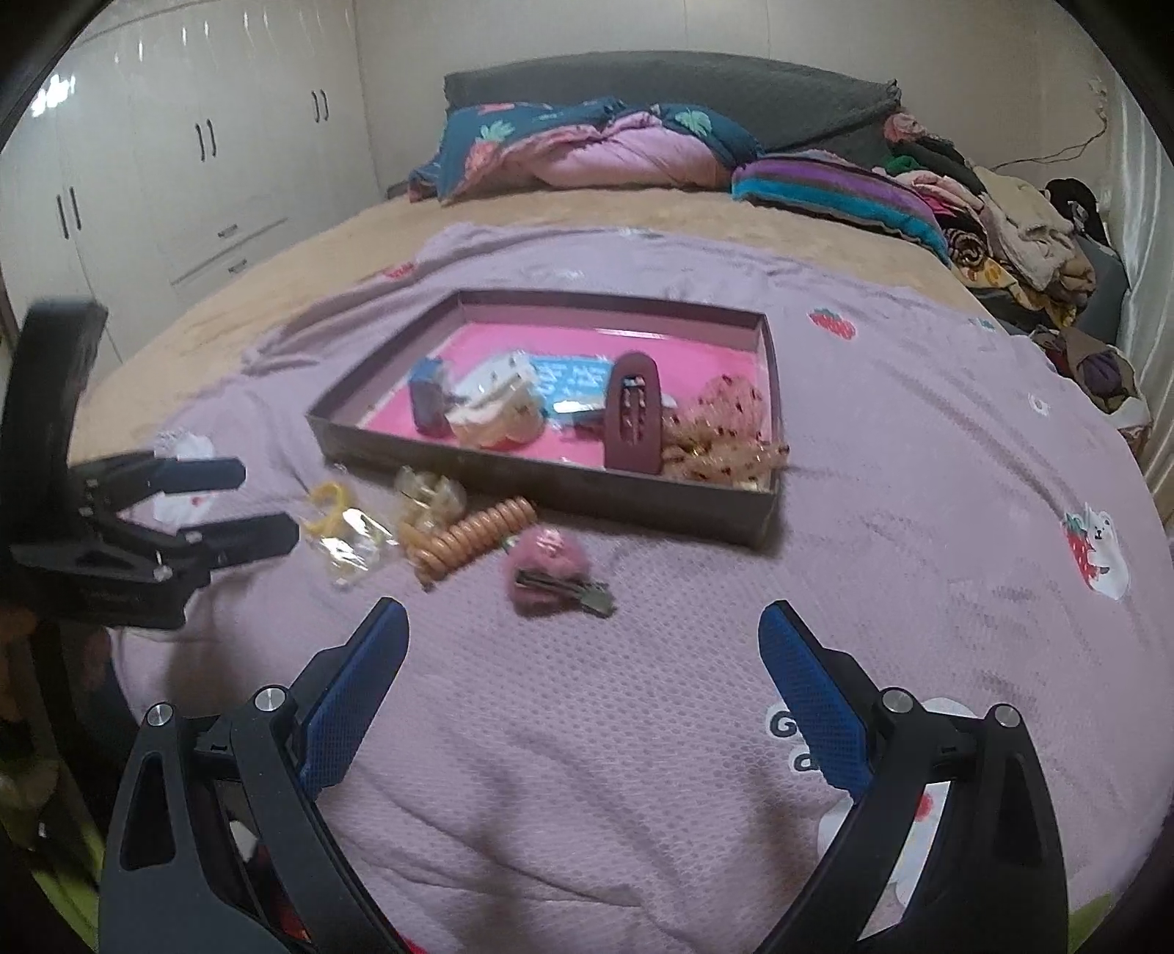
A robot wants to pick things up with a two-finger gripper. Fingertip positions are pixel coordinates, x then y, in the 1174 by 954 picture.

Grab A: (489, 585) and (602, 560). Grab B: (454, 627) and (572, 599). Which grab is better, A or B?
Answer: A

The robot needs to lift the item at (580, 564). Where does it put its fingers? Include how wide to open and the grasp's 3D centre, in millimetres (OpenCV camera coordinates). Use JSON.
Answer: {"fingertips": [[464, 574], [643, 570]], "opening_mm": 87, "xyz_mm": [-15, 44, 211]}

